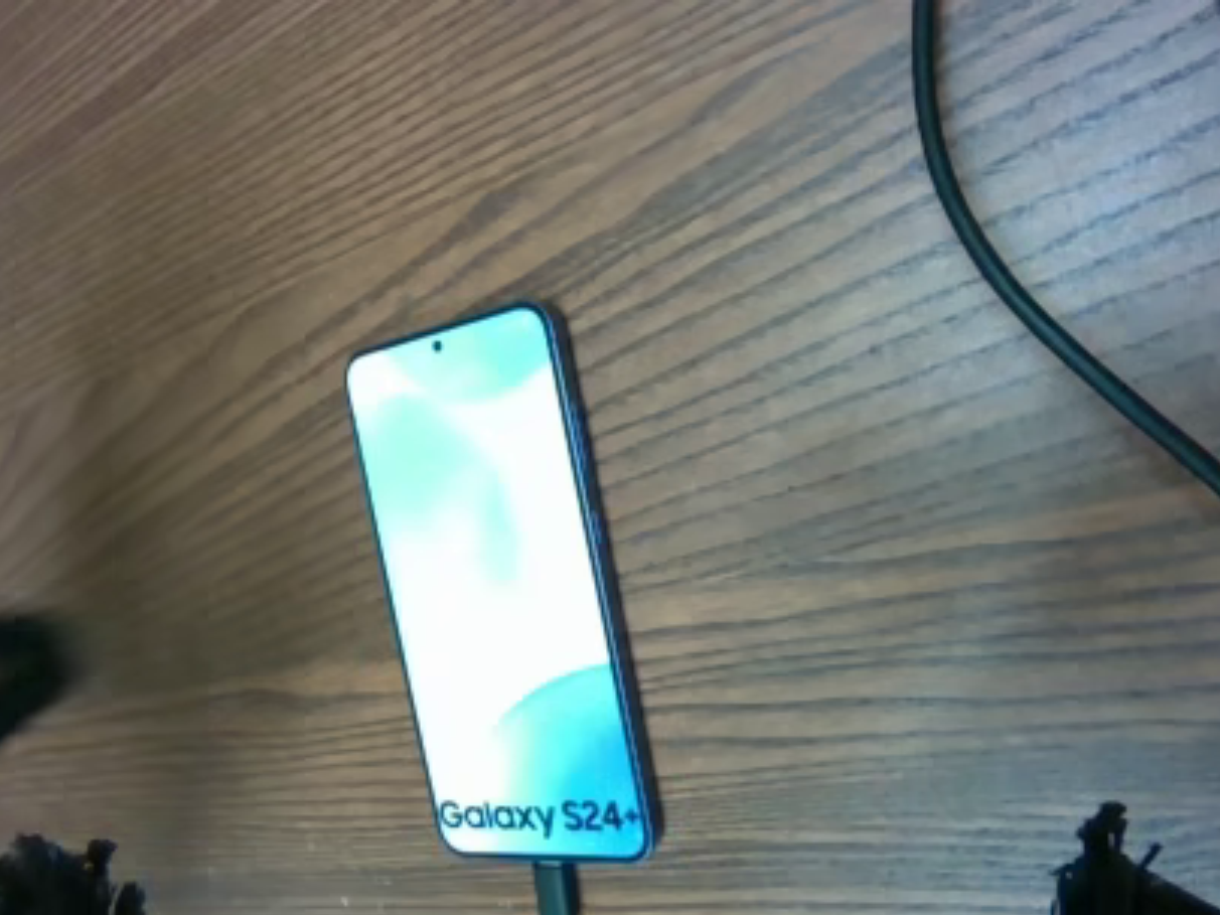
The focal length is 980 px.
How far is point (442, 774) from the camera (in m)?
0.304
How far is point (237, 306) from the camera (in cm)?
32.5
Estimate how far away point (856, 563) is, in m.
0.243
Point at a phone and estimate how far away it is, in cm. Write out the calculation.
Location: (478, 472)
Opposite edges: (448, 328), (555, 858)
Span in the image = √((555 - 448)² + (858 - 328)²) = 541 px
Physical span ≈ 15.7 cm
Depth = focal length × physical span / span in the image = 980 × 15.7 / 541 = 28.4 cm
